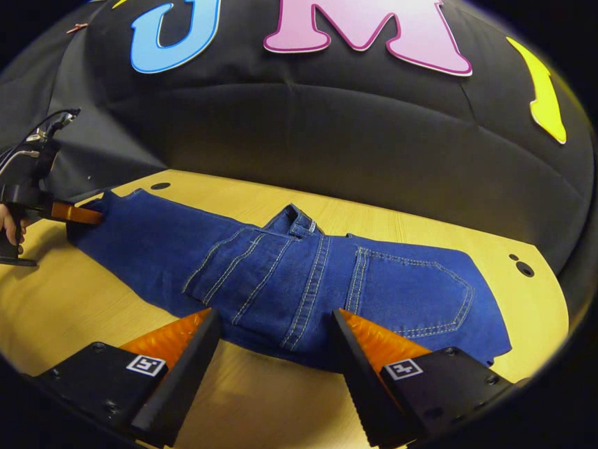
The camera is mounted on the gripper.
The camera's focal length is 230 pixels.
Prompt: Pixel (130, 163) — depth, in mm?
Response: 559 millimeters.

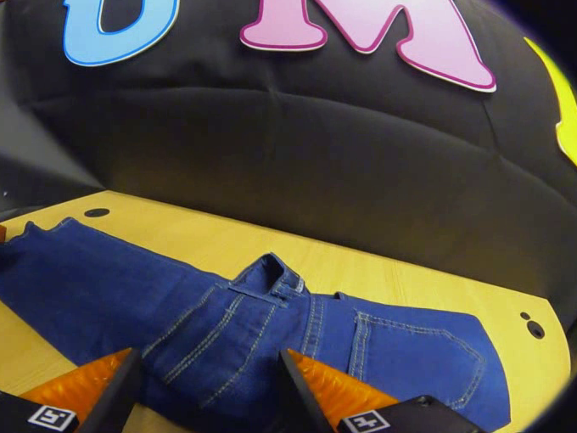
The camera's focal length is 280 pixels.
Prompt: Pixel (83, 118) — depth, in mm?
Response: 433 millimeters.

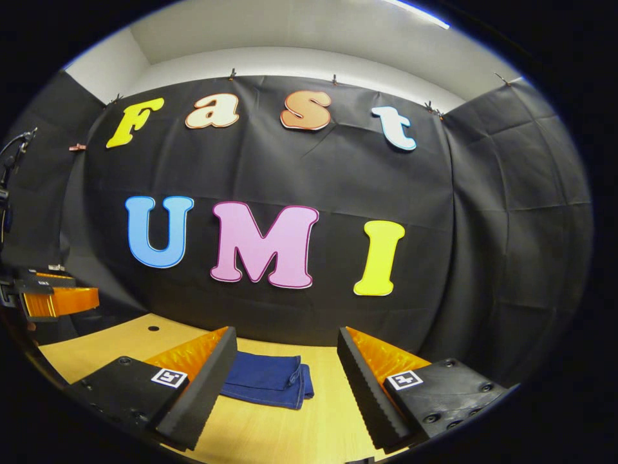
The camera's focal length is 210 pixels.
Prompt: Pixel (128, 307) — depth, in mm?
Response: 664 millimeters.

